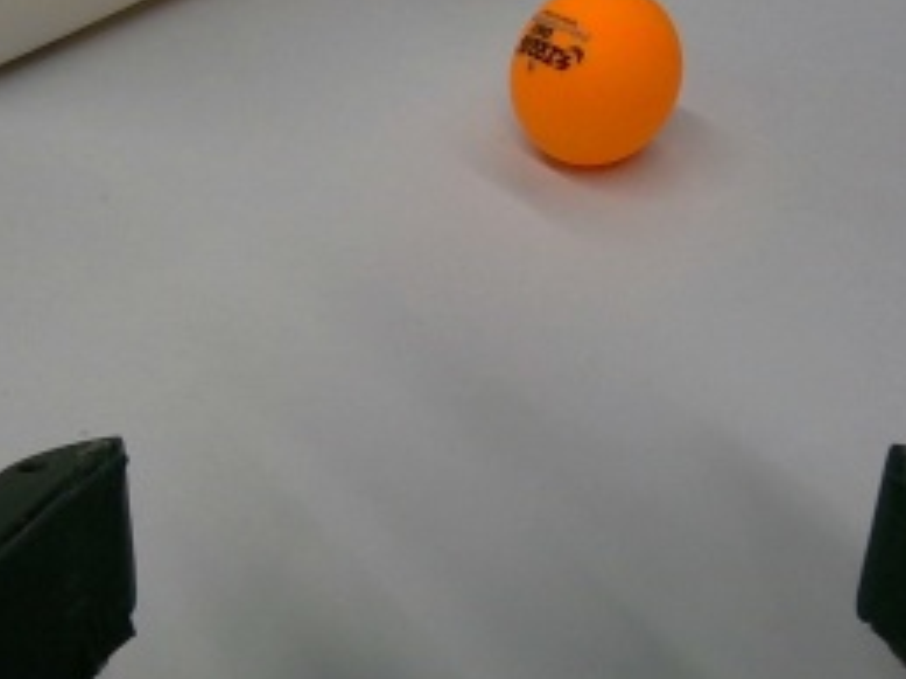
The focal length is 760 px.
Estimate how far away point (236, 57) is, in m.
0.23
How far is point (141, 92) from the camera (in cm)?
22.3
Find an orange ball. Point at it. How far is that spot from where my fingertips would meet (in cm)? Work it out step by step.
Where the fingertips would meet: at (478, 450), depth ≈ 11.2 cm
Orange ball: at (596, 57), depth ≈ 16.3 cm
Ahead = object depth − fingertip depth = 16.3 − 11.2 = 5.1 cm
Right of the fingertips ≈ 2.9 cm
Down from the fingertips ≈ -8.1 cm
Total distance = √(ahead² + right² + down²) = √(5.1² + 2.9² + (-8.1)²) = 10.0 cm
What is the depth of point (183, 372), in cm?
16.3
